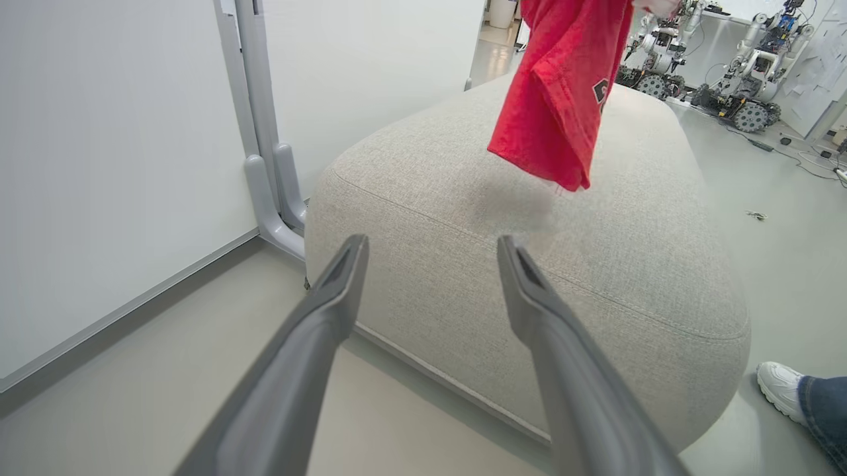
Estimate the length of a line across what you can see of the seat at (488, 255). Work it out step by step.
Actual size: about 54.6 cm
Edge pixels: (305, 246), (737, 269)
Size in pixels = sqrt((737 - 305)^2 + (269 - 246)^2) = 433 px
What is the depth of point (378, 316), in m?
0.450
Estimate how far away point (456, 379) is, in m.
0.441
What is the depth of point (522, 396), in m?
0.383
